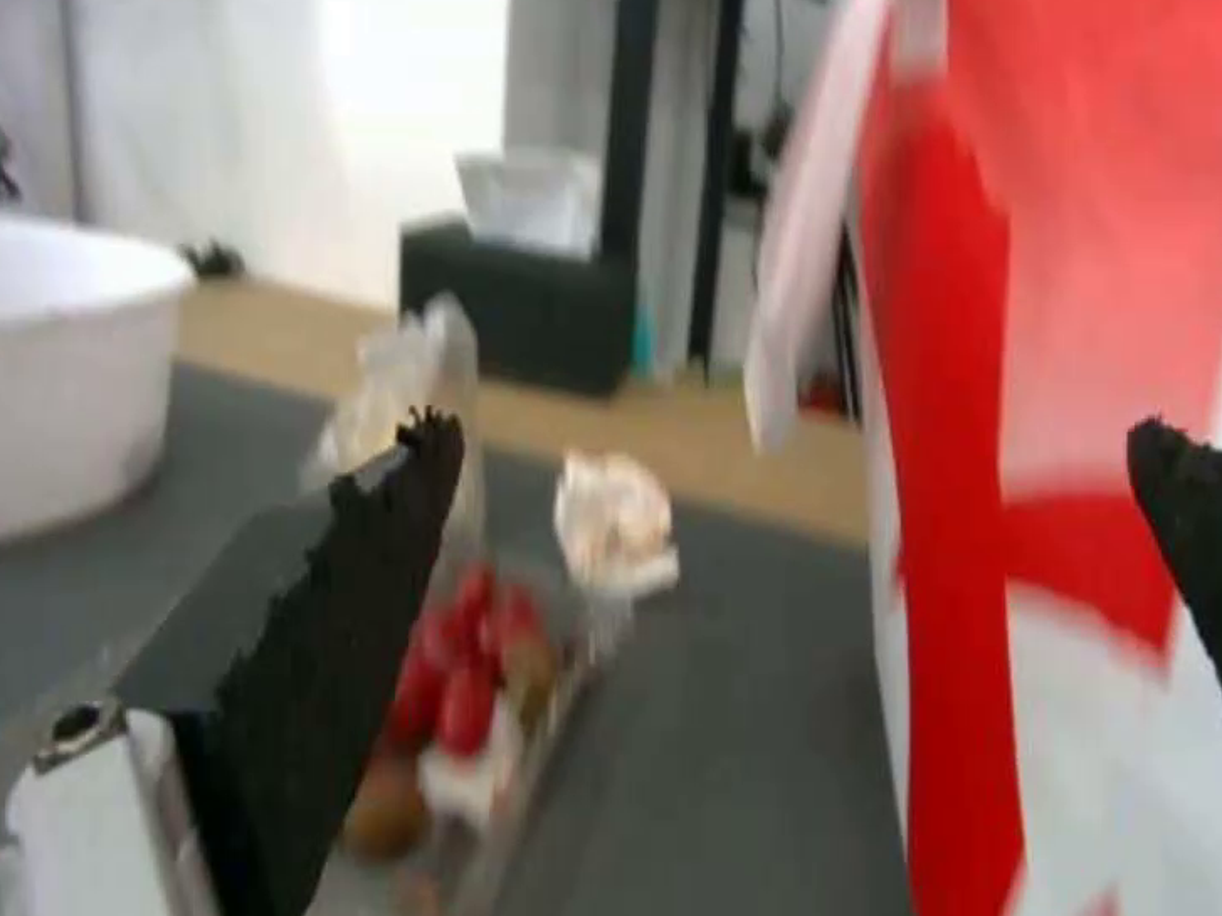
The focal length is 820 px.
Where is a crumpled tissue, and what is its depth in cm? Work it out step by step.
Location: (619, 511)
Edges: (555, 538), (672, 522)
Size in pixels = sqrt((672 - 555)^2 + (538 - 522)^2) = 118 px
Actual size ≈ 6.8 cm
Depth = focal length * actual size / size in pixels = 820 * 6.8 / 118 = 47.3 cm
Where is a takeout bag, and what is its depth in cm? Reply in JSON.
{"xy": [1101, 343], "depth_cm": 18.3}
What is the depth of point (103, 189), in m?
1.000
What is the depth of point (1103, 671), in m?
0.184
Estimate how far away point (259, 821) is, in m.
0.073
